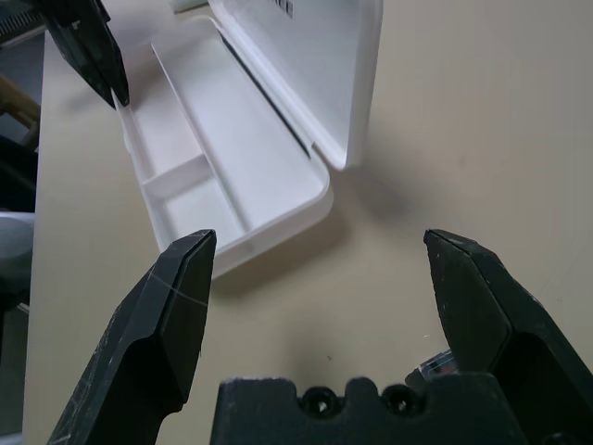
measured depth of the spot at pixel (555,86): 0.229 m
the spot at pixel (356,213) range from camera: 0.204 m
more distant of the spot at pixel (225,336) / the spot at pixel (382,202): the spot at pixel (382,202)
